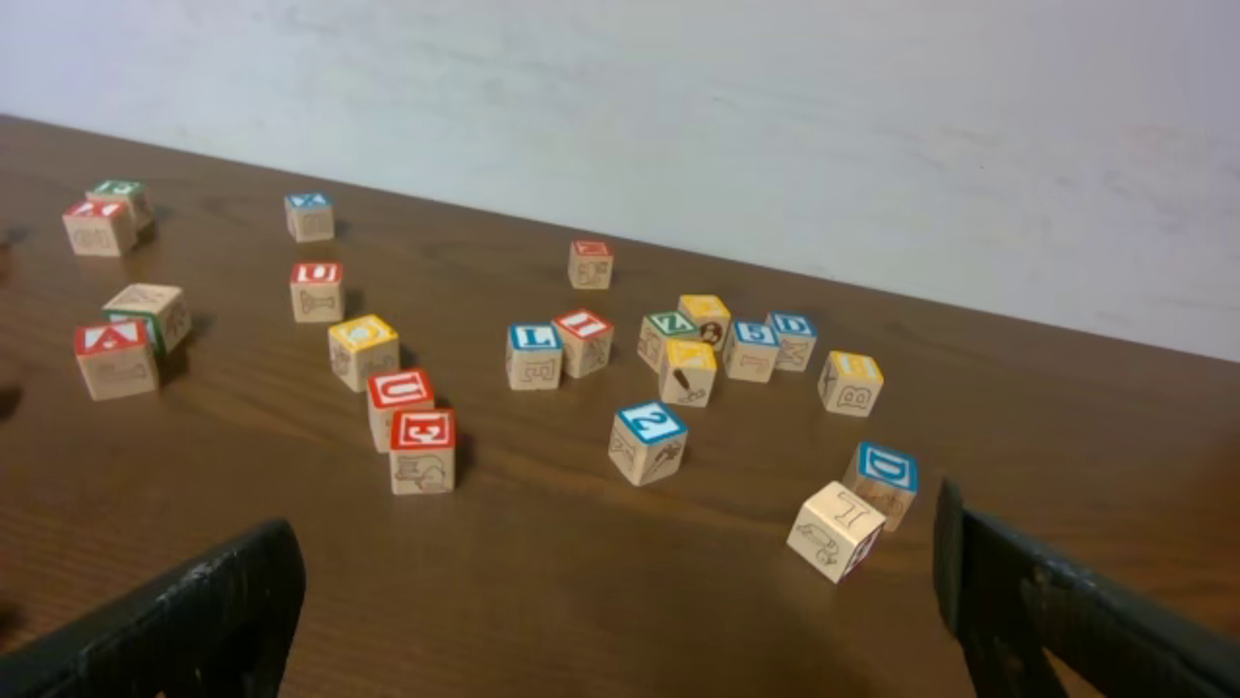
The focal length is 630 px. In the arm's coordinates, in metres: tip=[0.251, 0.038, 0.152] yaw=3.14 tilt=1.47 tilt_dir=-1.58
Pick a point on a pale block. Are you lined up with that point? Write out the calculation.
Pale block: pixel (880, 475)
Going straight down, the gripper lands: below the picture
Gap right in the picture ≈ 0.155 m
Gap up in the picture ≈ 0.187 m
Picture right, in the arm's axes = (cos(yaw), sin(yaw)) = (cos(3.14), sin(3.14)) = (-1.000, 0.002)
Picture up, in the arm's axes = (-sin(yaw), cos(yaw)) = (-0.002, -1.000)
Move = gap right · picture right + gap up · picture up = 0.155 · (-1.000, 0.002) + 0.187 · (-0.002, -1.000) = (-0.155, -0.187) m
New position = tip + move = (0.251, 0.038) + (-0.155, -0.187) = (0.096, -0.149) m
Length of the move = √((-0.155)² + (-0.187)²) = 0.243 m
Lined up (within 0.02 m)? 0.243 ≥ 0.02, so no
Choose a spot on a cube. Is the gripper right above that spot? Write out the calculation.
Cube: pixel (363, 342)
Going straight down, the gripper lands: below the picture
Gap right in the picture ≈ -0.132 m
Gap up in the picture ≈ 0.247 m
Picture right, in the arm's axes = (cos(yaw), sin(yaw)) = (cos(3.14), sin(3.14)) = (-1.000, 0.002)
Picture up, in the arm's axes = (-sin(yaw), cos(yaw)) = (-0.002, -1.000)
Move = gap right · picture right + gap up · picture up = -0.132 · (-1.000, 0.002) + 0.247 · (-0.002, -1.000) = (0.132, -0.247) m
New position = tip + move = (0.251, 0.038) + (0.132, -0.247) = (0.383, -0.209) m
Length of the move = √(0.132² + (-0.247)²) = 0.280 m
Lined up (within 0.02 m)? 0.280 ≥ 0.02, so no
